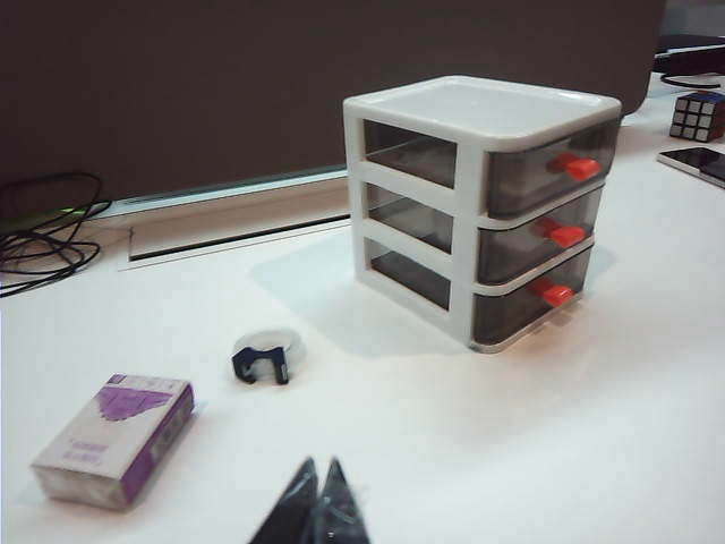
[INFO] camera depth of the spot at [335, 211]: 24.0 inches.
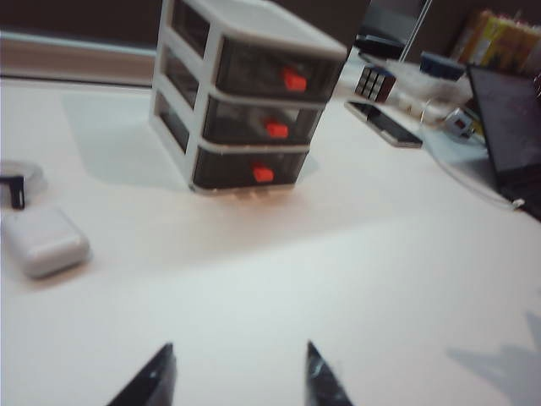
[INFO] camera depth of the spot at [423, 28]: 35.7 inches.
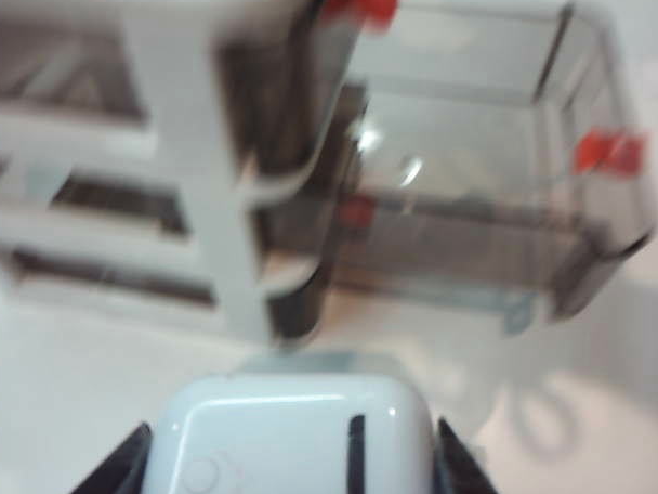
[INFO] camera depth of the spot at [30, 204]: 7.5 inches.
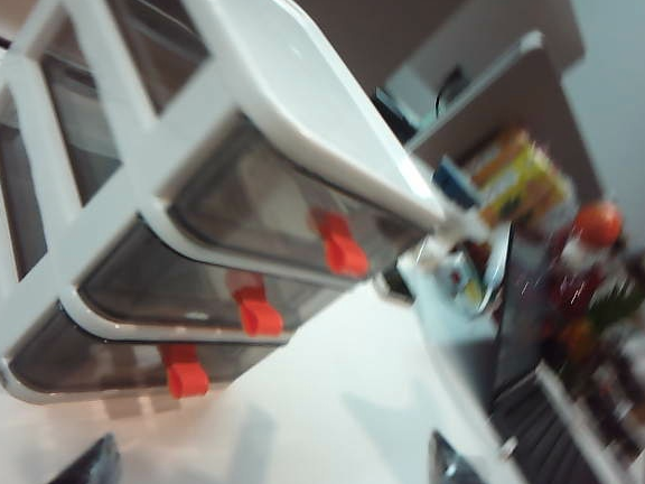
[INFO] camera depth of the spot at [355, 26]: 23.7 inches.
